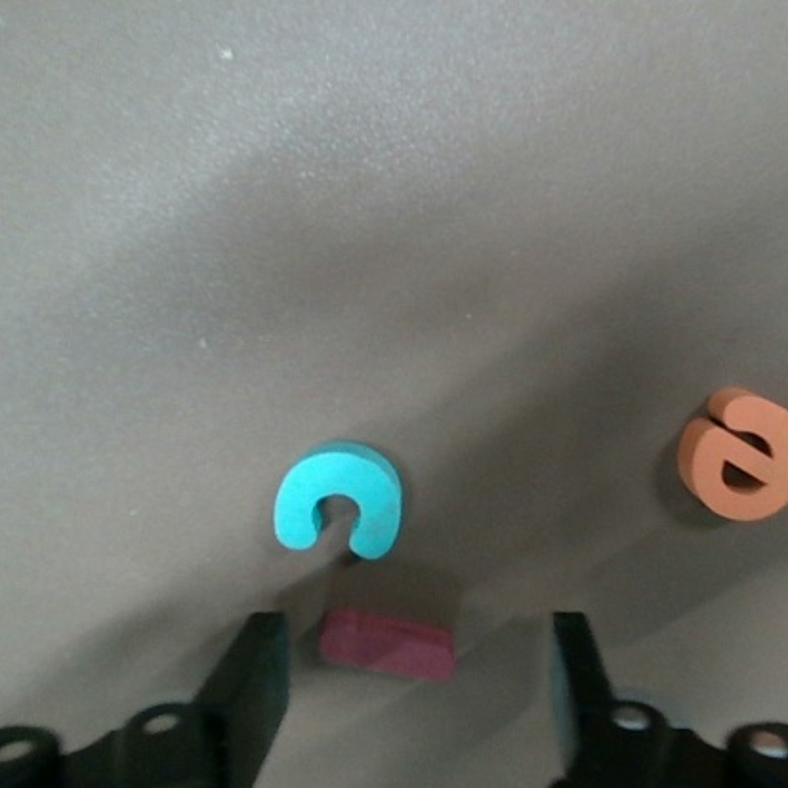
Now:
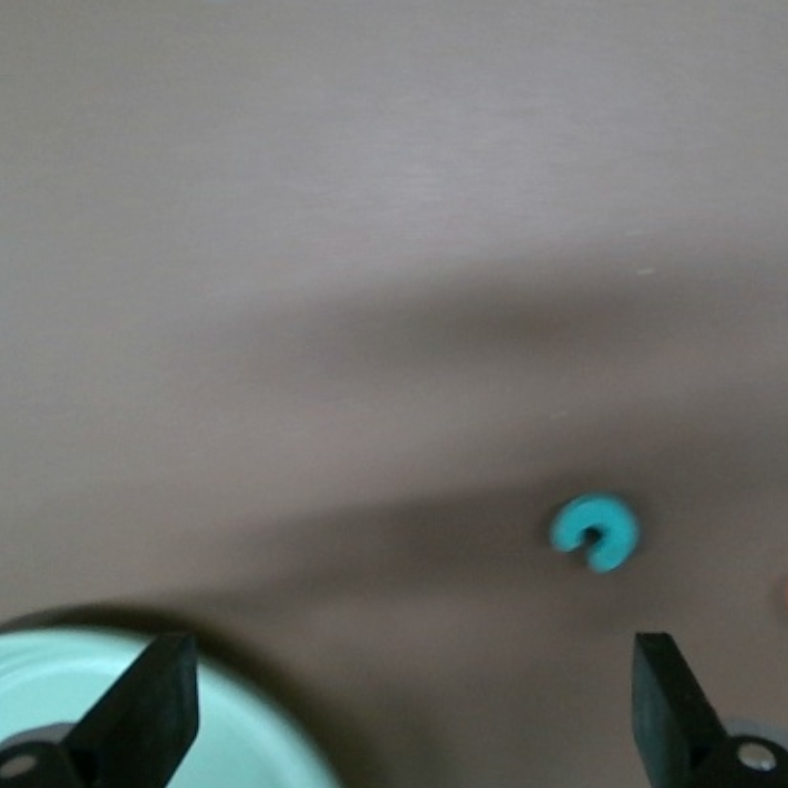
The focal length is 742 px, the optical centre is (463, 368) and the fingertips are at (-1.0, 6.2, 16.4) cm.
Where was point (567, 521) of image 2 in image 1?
[283, 504]
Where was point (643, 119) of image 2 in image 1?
out of view
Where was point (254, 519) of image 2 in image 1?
out of view
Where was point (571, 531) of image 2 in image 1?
[294, 516]
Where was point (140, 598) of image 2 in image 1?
out of view
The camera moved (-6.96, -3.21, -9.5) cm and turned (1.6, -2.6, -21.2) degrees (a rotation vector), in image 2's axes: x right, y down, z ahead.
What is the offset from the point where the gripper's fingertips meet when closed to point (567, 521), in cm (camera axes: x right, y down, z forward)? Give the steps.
Same point in image 1: (283, 504)
Lens distortion: small
Without the rotation = (283, 504) rotated by (-1.6, 2.6, 21.2) degrees = (277, 456)
Parallax in x = 277 - 567 = -290 px
Pixels from centre = 277 - 463 = -186 px
Depth = (focal length * move right - pixels from centre * move ahead) / parallax = (742 * (-6.96) - (-186) * (-9.5)) / (-290) = (-5164.32 - 1767) / (-290) = -6931.32 / (-290) = 23.9 cm
Right of the camera = (x - centre x) * depth / focal length = (567 - 463) * 23.9 / 742 = 3.3 cm
Down from the camera = (y - centre y) * depth / focal length = (521 - 368) * 23.9 / 742 = 4.9 cm
Offset = (right, down, depth) - fingertips = (3.3, 4.9, 23.9) - (-1.0, 6.2, 16.4) = (4.3, -1.3, 7.5) cm
Between the fingers? no
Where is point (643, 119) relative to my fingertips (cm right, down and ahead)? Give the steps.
Same point in image 1: out of view, so can't triangulate
Depth by eye ~ 22.2 cm
Right of the camera = (x - centre x) * depth / focal length = (643 - 463) * 22.2 / 742 = 5.4 cm
Down from the camera = (y - centre y) * depth / focal length = (119 - 368) * 22.2 / 742 = -7.4 cm
Offset = (right, down, depth) - fingertips = (5.4, -7.4, 22.2) - (-1.0, 6.2, 16.4) = (6.4, -13.6, 5.8) cm
Between the fingers? no
